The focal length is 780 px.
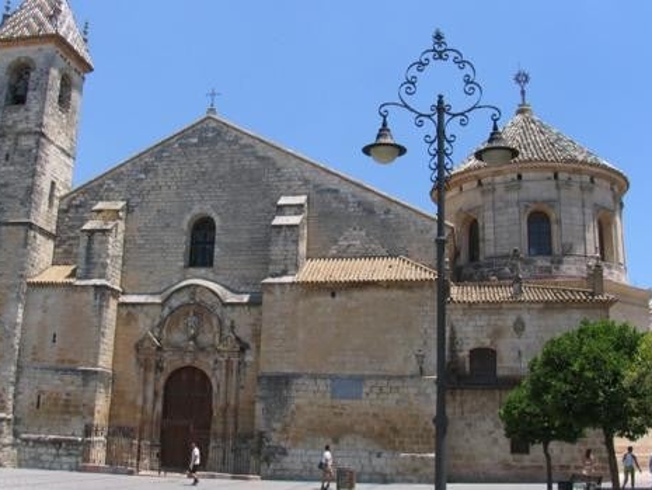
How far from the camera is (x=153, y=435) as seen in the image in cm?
2322

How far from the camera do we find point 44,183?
25.1m

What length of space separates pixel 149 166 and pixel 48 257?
175 inches

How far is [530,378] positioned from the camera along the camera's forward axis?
18014 millimetres

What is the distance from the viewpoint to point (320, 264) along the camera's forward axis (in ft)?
77.8

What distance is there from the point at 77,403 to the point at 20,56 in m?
12.1

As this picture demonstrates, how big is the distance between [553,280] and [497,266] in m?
2.00

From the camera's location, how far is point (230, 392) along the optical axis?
23.0 m

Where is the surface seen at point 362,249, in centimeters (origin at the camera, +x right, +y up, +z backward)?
(112, -13, -2388)

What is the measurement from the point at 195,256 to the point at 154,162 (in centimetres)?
360

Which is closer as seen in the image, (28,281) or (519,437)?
(519,437)

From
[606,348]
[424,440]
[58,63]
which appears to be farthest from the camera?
[58,63]

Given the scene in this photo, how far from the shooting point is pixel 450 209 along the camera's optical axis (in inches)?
1202

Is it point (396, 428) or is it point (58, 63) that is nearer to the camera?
point (396, 428)

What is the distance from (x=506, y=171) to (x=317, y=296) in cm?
994

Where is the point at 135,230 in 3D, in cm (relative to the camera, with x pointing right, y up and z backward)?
(-624, 46, -2527)

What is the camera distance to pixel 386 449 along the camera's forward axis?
844 inches

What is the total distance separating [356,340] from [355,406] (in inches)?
72.8

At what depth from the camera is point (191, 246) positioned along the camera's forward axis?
25.2 meters

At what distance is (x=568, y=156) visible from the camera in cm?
2849

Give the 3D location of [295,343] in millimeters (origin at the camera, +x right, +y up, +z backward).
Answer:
(-889, -2825, -22359)

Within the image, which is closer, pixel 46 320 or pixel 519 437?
pixel 519 437

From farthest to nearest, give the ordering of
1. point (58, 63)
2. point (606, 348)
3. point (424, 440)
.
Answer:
point (58, 63) → point (424, 440) → point (606, 348)
